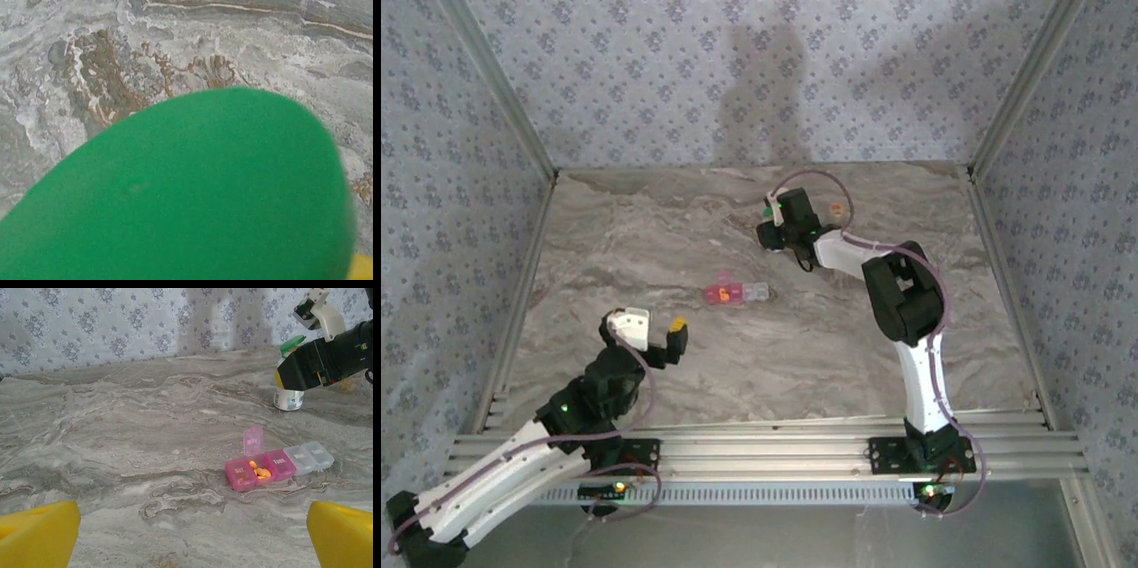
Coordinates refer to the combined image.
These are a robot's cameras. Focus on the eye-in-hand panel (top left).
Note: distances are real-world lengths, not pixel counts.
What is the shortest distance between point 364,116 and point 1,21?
20.3 centimetres

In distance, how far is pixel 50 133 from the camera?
0.568ft

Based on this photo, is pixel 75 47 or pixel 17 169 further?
pixel 75 47

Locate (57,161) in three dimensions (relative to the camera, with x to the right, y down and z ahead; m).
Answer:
(-0.060, 0.010, 0.167)

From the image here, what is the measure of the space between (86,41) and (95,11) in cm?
2.1

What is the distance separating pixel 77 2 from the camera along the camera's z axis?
203 mm

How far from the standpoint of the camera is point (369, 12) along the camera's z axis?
17.7cm

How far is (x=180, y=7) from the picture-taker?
193 millimetres

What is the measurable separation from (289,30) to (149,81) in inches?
3.03

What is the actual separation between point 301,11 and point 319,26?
13mm

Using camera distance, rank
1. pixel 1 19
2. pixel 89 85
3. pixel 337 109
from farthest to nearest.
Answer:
1. pixel 1 19
2. pixel 89 85
3. pixel 337 109

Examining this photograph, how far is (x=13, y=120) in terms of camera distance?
0.179 m

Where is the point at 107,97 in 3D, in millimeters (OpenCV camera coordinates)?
(-39, -21, 177)

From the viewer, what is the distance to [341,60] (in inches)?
6.64

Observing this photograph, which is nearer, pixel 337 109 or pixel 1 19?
pixel 337 109

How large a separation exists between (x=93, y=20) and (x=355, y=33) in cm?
14.0

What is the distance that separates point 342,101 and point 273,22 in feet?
0.183

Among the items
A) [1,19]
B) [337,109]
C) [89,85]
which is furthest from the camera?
[1,19]

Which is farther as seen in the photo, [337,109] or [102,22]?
[102,22]

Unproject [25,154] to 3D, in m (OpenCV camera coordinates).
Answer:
(-0.077, 0.007, 0.171)

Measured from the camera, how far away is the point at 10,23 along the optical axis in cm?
20.3

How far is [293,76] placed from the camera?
0.554ft

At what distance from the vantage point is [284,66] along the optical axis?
0.171 metres
